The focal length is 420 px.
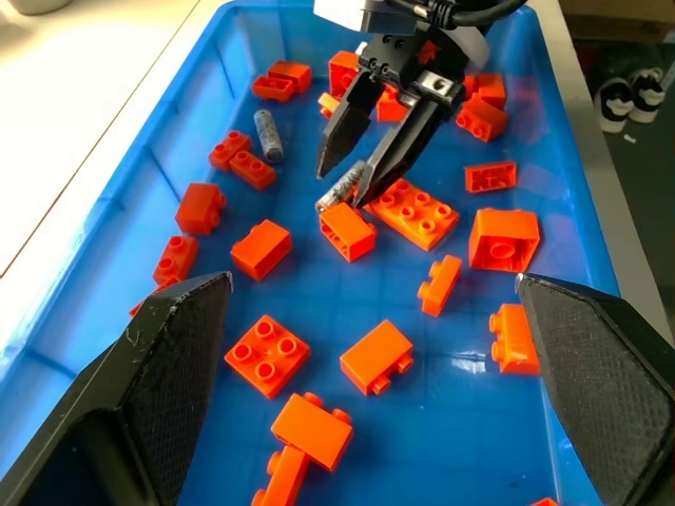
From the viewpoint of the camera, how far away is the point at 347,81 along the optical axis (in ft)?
1.02

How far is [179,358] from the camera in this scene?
70 millimetres

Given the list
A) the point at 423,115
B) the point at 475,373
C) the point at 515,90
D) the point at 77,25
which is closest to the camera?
the point at 475,373

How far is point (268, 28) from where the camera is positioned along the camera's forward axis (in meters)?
0.32

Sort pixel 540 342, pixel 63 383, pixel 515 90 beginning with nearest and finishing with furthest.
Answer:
pixel 540 342, pixel 63 383, pixel 515 90

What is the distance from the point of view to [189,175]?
260mm

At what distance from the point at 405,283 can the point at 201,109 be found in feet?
0.57

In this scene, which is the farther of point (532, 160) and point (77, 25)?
point (77, 25)

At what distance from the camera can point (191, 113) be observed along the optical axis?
26.0cm

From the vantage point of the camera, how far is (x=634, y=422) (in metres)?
0.06

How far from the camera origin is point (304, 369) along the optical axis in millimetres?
202

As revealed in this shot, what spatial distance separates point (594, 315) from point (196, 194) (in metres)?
0.23

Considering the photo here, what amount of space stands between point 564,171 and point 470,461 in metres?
0.14

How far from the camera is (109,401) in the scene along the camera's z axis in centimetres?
5.6

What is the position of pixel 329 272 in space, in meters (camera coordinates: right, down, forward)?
(-0.004, 0.009, 0.233)

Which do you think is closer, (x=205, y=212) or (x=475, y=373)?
(x=475, y=373)

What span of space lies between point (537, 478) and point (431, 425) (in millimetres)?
46

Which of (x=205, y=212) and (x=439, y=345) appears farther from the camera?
(x=205, y=212)

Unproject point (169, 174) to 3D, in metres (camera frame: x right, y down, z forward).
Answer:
(-0.097, -0.047, 0.239)

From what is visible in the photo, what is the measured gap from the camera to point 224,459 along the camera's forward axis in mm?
182

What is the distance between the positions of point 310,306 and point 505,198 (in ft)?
0.45

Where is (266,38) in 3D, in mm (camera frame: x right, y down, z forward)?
(-56, -173, 326)

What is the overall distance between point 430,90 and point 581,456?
0.611ft
